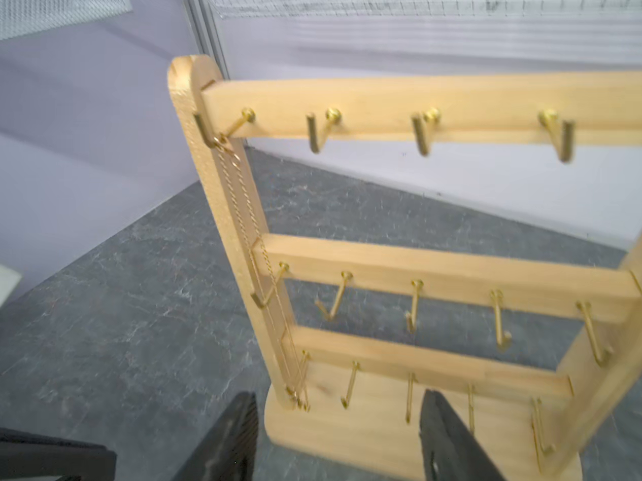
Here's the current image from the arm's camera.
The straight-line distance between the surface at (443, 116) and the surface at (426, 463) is 4.1 inches.
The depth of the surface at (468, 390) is 9.3 inches.
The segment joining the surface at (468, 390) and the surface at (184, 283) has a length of 14.5 inches.
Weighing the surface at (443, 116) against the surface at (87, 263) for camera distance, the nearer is the surface at (443, 116).
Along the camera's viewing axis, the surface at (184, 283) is 18.5 inches out.
